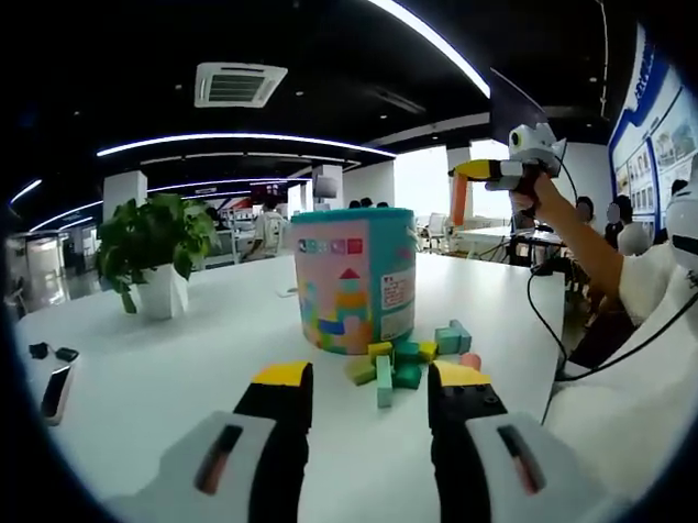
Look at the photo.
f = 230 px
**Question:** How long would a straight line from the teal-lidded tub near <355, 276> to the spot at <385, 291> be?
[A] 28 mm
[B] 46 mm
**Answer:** [B]

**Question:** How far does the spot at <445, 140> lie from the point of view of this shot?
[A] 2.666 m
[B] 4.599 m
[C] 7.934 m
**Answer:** [B]

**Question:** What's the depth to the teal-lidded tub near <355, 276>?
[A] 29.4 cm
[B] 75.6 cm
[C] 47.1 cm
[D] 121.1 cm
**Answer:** [A]

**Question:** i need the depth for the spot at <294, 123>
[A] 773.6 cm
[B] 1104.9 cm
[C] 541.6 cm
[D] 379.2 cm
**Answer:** [D]

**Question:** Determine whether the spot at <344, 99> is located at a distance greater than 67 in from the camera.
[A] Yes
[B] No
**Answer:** [A]

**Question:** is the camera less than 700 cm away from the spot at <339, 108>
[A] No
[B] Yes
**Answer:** [B]

